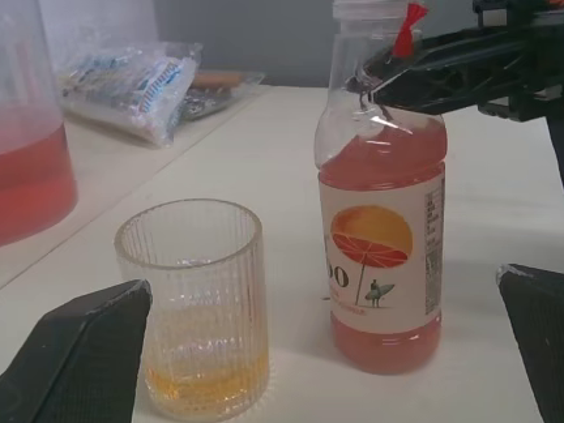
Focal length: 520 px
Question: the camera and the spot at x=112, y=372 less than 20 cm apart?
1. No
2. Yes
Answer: 2. Yes

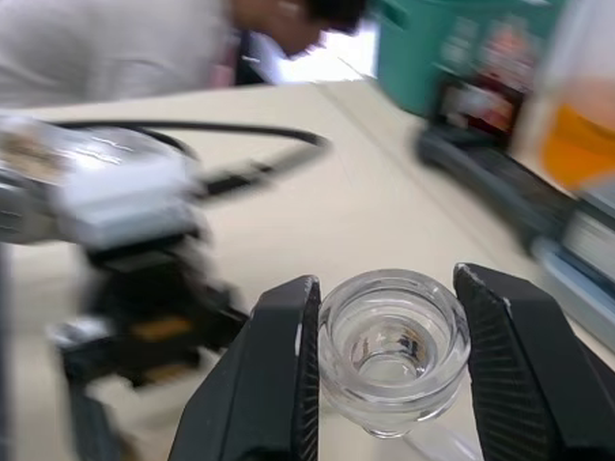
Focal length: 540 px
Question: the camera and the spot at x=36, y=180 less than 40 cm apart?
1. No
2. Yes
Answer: 2. Yes

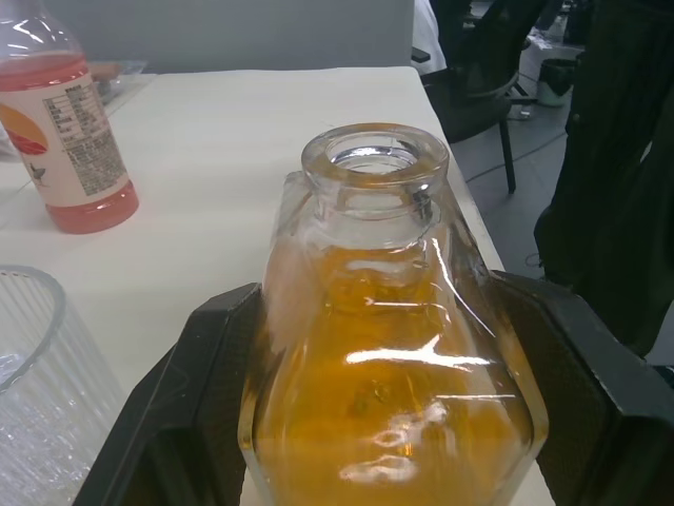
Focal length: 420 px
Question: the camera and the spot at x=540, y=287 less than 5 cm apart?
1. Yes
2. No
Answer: 2. No

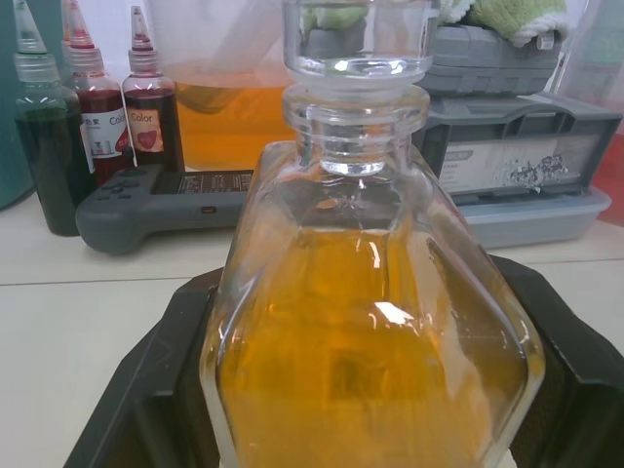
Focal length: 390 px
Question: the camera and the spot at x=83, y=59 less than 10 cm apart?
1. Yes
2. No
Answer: 2. No

